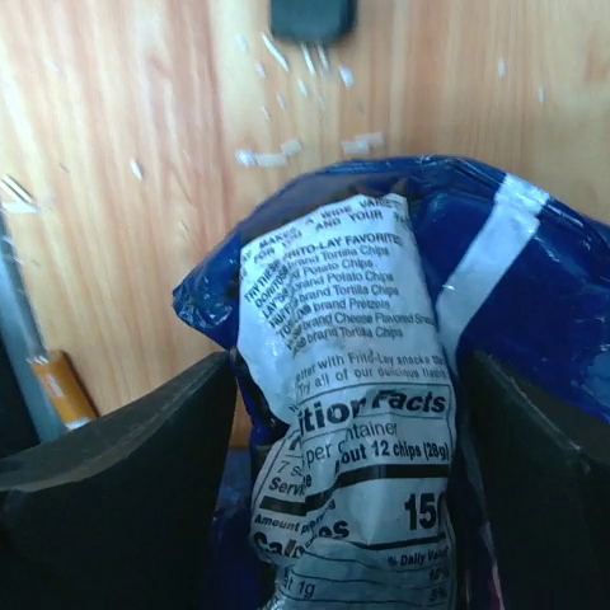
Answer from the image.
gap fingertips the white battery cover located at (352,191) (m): white battery cover not found
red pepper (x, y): red pepper not visible
